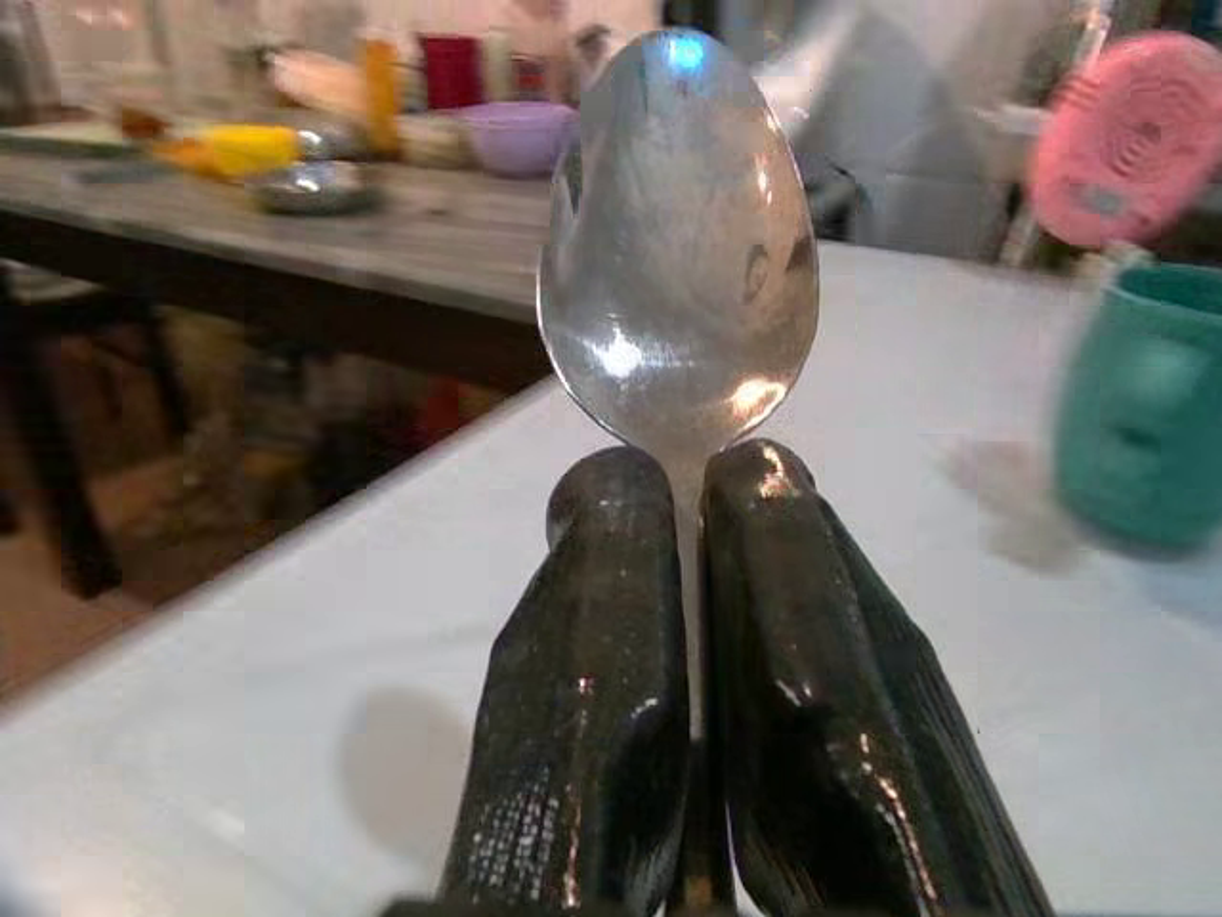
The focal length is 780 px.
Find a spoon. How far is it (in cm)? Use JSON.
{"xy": [678, 239], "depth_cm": 11.5}
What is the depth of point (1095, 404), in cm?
29.4
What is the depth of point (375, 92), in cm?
102.4
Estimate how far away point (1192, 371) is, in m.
0.26
